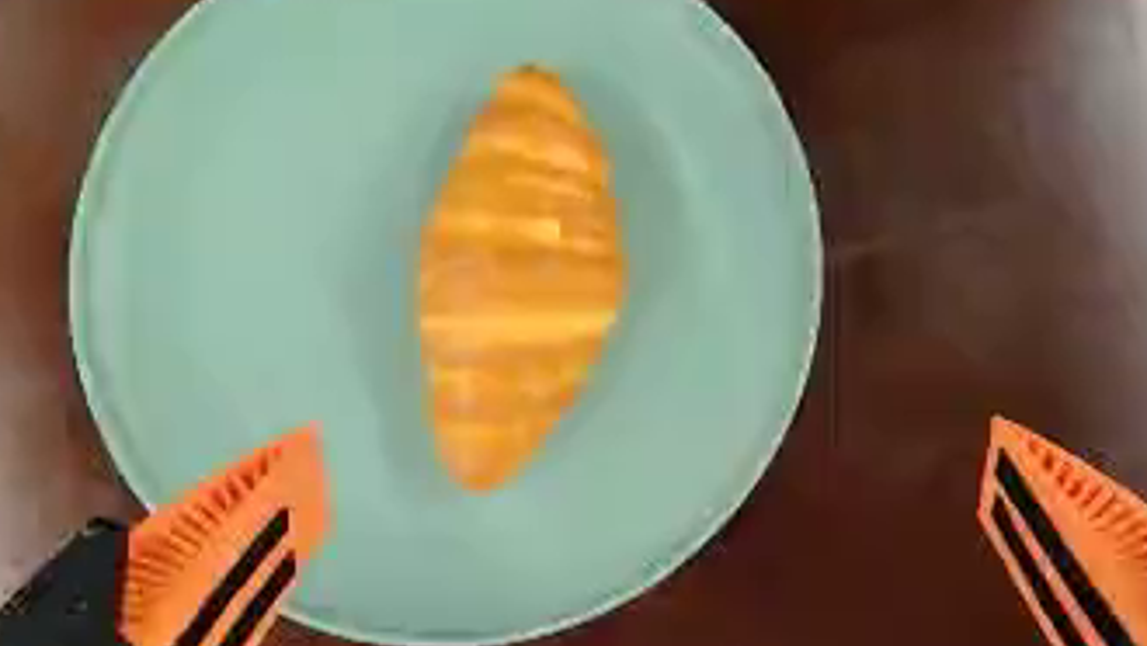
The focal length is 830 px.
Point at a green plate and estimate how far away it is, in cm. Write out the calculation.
Position in the image: (203, 227)
Edges: (88, 404), (803, 153)
Size in the image = sqrt((803 - 88)^2 + (404 - 153)^2) = 758 px
Actual size ≈ 25.9 cm
Depth = focal length * actual size / size in the image = 830 * 25.9 / 758 = 28.4 cm
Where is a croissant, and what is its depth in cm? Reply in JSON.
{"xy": [519, 279], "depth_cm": 26.1}
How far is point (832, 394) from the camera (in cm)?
30.9
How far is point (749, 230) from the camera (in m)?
0.300
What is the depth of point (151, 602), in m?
0.123
